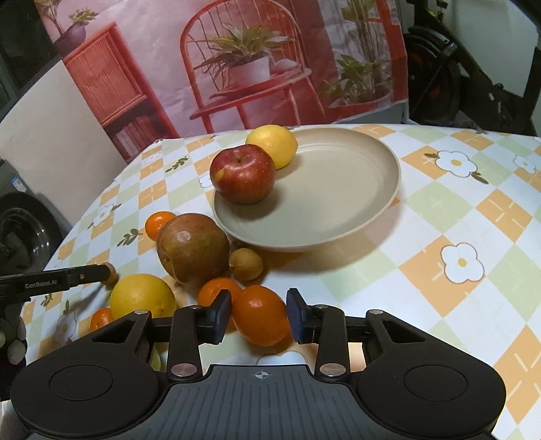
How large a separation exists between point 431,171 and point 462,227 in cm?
8.8

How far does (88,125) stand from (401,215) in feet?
4.047

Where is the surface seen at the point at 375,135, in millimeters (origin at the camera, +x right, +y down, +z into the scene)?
(165, -143, 307)

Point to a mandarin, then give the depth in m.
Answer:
[261, 316], 0.138 m

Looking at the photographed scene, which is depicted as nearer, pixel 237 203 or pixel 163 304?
pixel 163 304

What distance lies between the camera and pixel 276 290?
0.202m

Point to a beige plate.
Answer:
[388,189]

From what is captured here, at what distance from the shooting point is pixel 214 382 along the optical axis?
0.172 ft

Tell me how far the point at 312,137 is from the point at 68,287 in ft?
1.086

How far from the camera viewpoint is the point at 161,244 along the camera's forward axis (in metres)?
0.203

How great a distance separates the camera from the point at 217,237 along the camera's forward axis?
0.684ft

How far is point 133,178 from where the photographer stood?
1.567 feet

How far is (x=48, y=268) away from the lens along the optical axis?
38.1 centimetres

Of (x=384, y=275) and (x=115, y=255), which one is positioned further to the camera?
(x=115, y=255)

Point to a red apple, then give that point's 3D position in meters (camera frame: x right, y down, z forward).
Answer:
(242, 174), at (-0.015, -0.060, 0.235)

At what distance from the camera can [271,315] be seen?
0.139 m

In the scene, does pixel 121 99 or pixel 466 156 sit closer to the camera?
pixel 466 156

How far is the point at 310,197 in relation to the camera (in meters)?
0.257

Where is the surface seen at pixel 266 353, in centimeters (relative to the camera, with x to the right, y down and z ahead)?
(0.6, 8.4, 16.9)

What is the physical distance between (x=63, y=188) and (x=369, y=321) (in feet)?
4.688

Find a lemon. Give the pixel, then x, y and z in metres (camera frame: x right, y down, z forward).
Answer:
(273,144), at (0.017, -0.103, 0.270)

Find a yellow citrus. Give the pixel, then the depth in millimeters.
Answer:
(141, 296), 180 millimeters

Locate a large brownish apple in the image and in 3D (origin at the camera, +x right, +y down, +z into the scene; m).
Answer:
(192, 248), at (-0.052, 0.009, 0.196)
